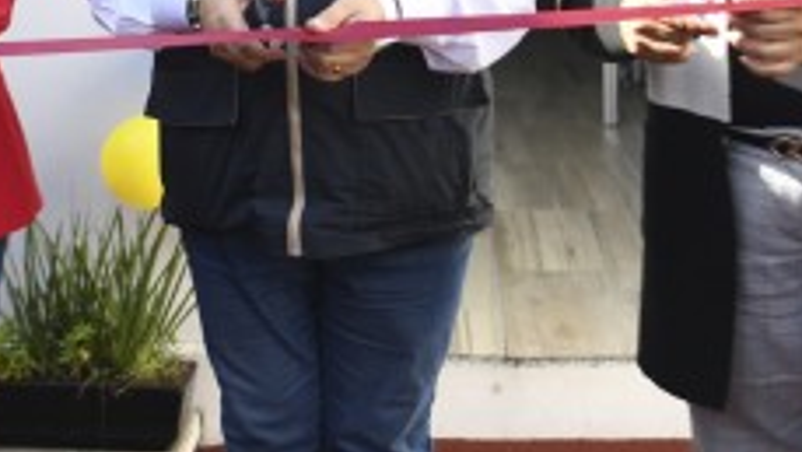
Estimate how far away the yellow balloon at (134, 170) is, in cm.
345.5
